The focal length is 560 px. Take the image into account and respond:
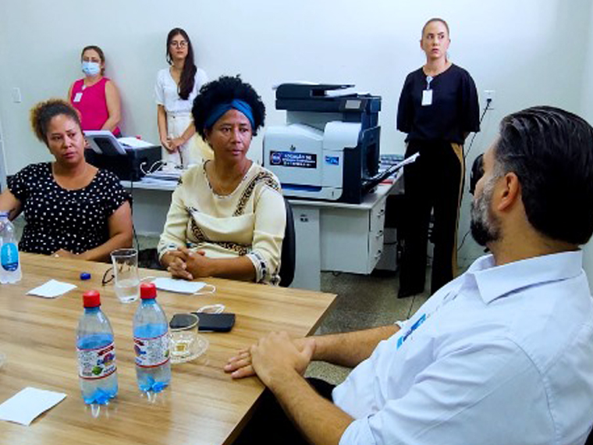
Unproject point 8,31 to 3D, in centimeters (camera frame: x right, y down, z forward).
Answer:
(-263, -174, 501)

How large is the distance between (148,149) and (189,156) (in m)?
0.94

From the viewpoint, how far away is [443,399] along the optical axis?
2.74 feet

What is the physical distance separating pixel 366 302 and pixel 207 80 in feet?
7.32

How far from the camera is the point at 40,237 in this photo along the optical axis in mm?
2235

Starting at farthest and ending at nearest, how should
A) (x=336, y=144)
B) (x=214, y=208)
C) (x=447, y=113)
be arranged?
(x=447, y=113)
(x=336, y=144)
(x=214, y=208)

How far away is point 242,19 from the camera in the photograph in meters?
4.32

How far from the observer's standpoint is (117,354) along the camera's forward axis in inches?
48.5

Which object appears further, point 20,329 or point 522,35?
point 522,35

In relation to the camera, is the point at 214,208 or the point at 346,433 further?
the point at 214,208

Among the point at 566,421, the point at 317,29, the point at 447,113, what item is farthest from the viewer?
the point at 317,29

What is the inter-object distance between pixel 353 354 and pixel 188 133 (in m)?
3.43

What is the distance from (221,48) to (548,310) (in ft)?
13.1

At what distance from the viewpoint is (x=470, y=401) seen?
0.81 metres

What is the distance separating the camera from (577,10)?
3636 mm

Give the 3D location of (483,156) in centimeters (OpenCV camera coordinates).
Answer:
(35, -12, 106)

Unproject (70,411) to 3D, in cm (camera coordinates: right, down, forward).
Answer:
(-42, 35, 102)

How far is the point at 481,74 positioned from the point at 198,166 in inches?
98.8

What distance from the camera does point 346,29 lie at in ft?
13.4

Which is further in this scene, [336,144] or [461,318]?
[336,144]

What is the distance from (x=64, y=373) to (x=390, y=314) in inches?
92.3

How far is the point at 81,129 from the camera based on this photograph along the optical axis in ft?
7.53

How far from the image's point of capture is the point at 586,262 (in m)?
2.97
